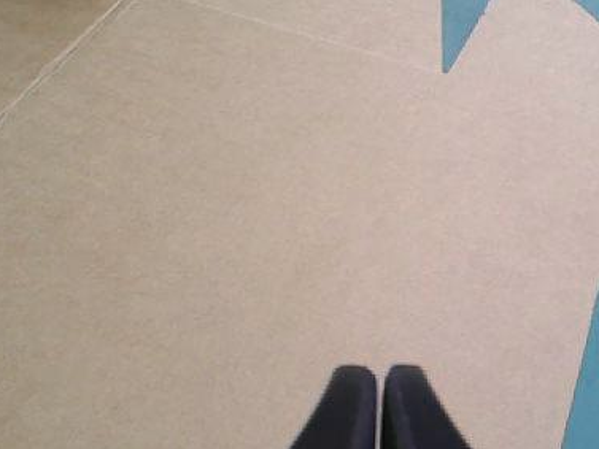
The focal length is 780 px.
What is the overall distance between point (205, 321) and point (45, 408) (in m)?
0.063

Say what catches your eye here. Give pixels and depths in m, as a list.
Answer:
- flat lid panel [183,222]: 0.343 m

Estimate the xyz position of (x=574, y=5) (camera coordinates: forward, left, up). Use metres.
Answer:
(0.452, -0.162, 0.130)

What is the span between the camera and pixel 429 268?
0.327 m

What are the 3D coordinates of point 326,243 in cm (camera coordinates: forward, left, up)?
(33.6, -1.2, -0.8)

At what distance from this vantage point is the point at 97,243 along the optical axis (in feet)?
1.101

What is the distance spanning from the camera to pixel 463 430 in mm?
281

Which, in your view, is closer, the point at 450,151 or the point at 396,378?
the point at 396,378

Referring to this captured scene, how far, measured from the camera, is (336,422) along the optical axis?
9.8 cm

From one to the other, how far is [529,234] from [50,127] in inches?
8.93

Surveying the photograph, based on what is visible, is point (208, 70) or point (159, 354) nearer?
point (159, 354)

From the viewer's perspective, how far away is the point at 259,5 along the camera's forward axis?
0.447 metres

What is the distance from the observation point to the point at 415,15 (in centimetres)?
44.4

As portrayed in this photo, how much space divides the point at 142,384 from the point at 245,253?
0.228ft

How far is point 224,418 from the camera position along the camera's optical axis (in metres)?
0.284

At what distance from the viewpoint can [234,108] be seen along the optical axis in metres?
0.391

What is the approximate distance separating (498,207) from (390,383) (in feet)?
0.830

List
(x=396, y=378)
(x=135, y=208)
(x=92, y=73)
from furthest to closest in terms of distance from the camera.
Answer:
1. (x=92, y=73)
2. (x=135, y=208)
3. (x=396, y=378)
